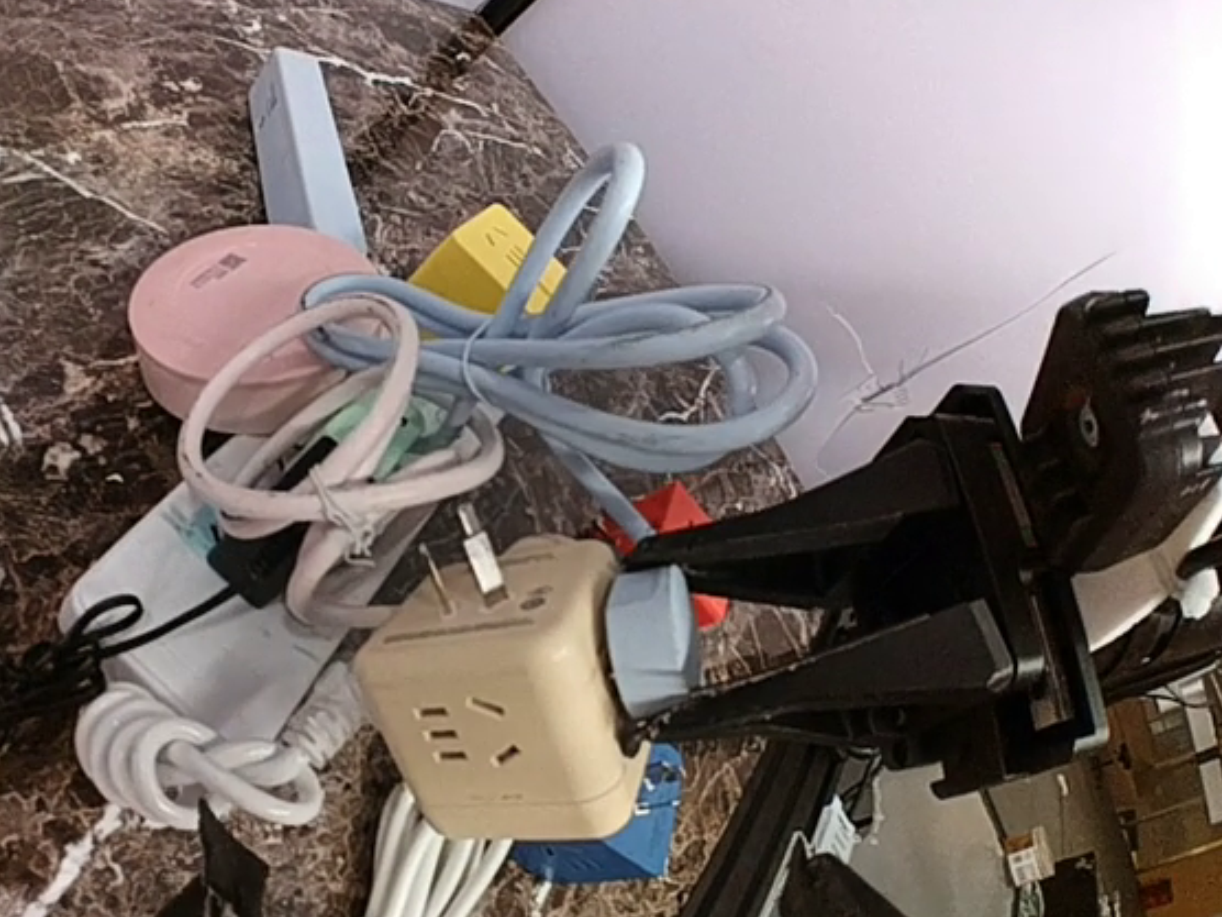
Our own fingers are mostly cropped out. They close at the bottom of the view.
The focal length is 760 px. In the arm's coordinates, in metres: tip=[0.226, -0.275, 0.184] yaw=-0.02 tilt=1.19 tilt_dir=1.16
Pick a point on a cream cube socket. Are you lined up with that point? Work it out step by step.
Cream cube socket: at (493, 711)
Spot straight below the gripper: (166, 912)
Gap right in the image ≈ 0.029 m
Gap up in the image ≈ 0.049 m
Image right, in the arm's axes = (cos(yaw), sin(yaw)) = (cos(-0.02), sin(-0.02)) = (1.000, -0.020)
Image up, in the arm's axes = (-sin(yaw), cos(yaw)) = (0.020, 1.000)
Move = gap right · image right + gap up · image up = 0.029 · (1.000, -0.020) + 0.049 · (0.020, 1.000) = (0.030, 0.048) m
Goal = tip + move = (0.226, -0.275) + (0.030, 0.048) = (0.256, -0.227) m
Distance to move = √(0.030² + 0.048²) = 0.057 m
Lined up (within 0.02 m)? 0.057 ≥ 0.02, so no
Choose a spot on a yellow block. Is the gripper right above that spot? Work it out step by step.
Yellow block: at (473, 262)
Spot straight below the gripper: (166, 912)
Gap right in the image ≈ 0.034 m
Gap up in the image ≈ 0.238 m
Image right, in the arm's axes = (cos(yaw), sin(yaw)) = (cos(-0.02), sin(-0.02)) = (1.000, -0.020)
Image up, in the arm's axes = (-sin(yaw), cos(yaw)) = (0.020, 1.000)
Move = gap right · image right + gap up · image up = 0.034 · (1.000, -0.020) + 0.238 · (0.020, 1.000) = (0.039, 0.237) m
Goal = tip + move = (0.226, -0.275) + (0.039, 0.237) = (0.265, -0.038) m
Distance to move = √(0.039² + 0.237²) = 0.240 m
Lined up (within 0.02 m)? 0.240 ≥ 0.02, so no
